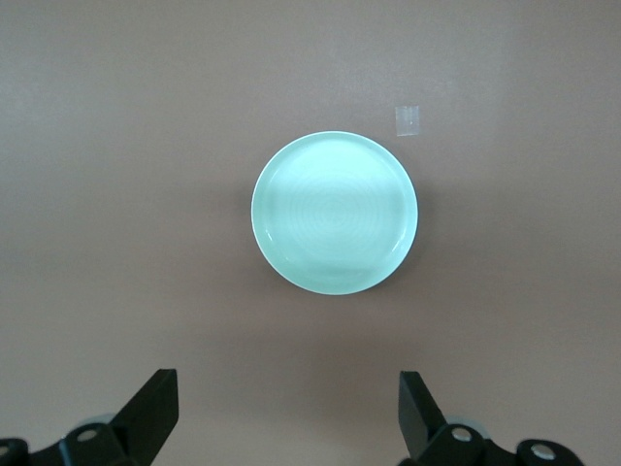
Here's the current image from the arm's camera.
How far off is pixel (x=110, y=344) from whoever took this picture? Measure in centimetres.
52.4 cm

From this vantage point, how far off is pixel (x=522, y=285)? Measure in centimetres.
43.0 cm

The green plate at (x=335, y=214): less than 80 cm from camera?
yes

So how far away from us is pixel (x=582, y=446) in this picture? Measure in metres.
0.476 m

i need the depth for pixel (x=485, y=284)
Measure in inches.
17.1 in

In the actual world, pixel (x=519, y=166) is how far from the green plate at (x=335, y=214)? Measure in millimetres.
203 mm

